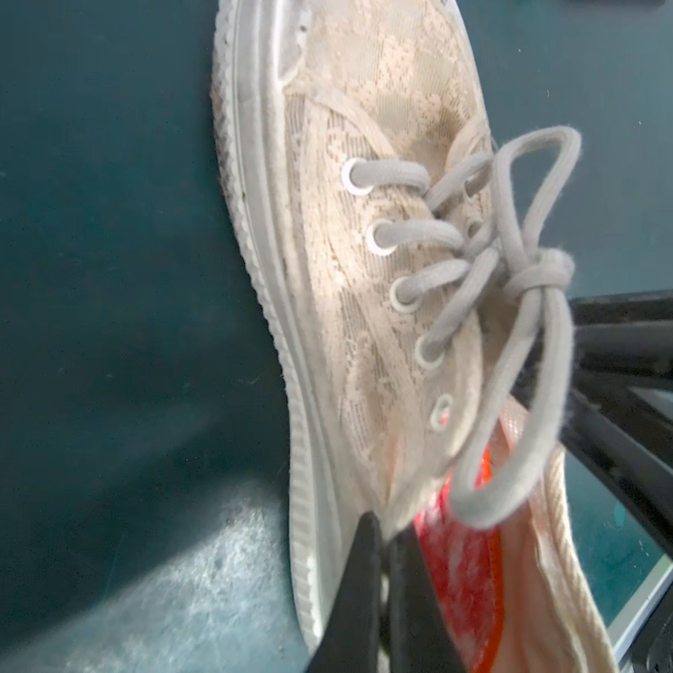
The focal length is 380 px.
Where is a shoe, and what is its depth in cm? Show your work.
Pixel: (386, 246)
Endpoints: (268, 323), (572, 270)
Span in pixels = sqrt((572 - 268)^2 + (323 - 270)^2) = 309 px
Real span ≈ 8.9 cm
Depth = focal length * real span / span in pixels = 380 * 8.9 / 309 = 10.9 cm
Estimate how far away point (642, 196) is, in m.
0.28
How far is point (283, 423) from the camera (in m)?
0.13
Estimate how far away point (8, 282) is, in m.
0.10
